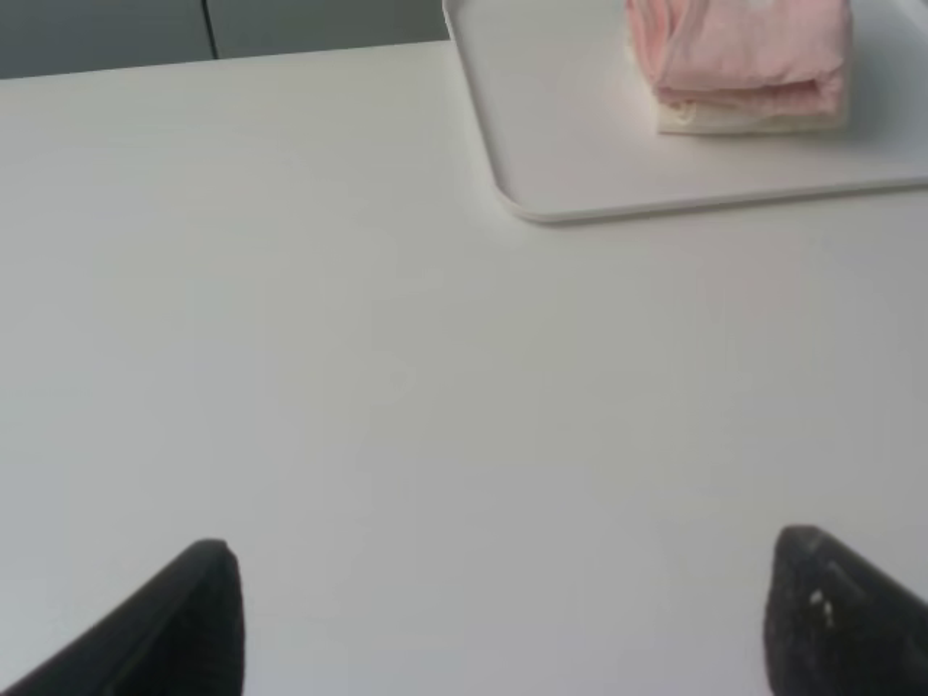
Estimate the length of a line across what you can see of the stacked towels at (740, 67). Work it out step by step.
Physical size ≈ 12.9 cm
Edge pixels: (640, 67), (848, 67)
Apparent size = 848 - 640 = 208 px
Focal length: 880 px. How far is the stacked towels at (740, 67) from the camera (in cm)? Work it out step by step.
Depth = focal length × physical size / apparent size = 880 × 12.9 / 208 = 54.6 cm
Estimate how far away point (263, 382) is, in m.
0.463
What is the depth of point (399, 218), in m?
0.545
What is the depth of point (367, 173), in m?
0.569
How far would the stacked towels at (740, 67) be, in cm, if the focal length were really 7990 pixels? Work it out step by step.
Depth = focal length × physical size / apparent size = 7990 × 12.9 / 208 = 495.5 cm
